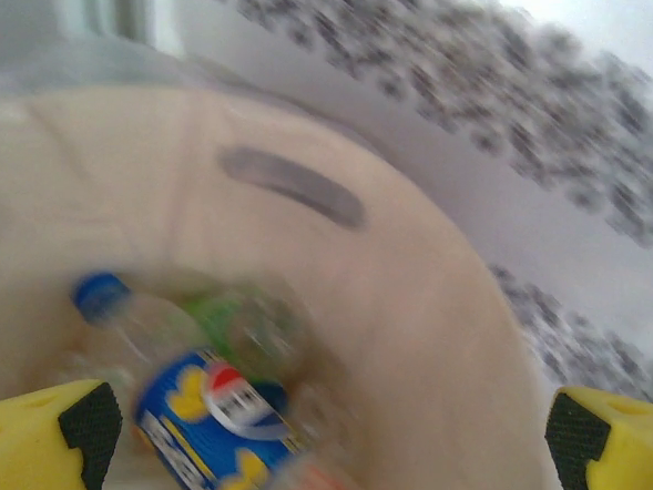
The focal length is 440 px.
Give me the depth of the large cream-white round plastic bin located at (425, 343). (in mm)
224

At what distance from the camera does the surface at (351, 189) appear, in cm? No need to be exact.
23

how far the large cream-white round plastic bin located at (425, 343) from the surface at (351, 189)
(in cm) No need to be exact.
9

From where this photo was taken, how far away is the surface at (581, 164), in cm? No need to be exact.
22

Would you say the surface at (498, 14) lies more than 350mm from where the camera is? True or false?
False

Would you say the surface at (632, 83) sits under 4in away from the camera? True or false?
False

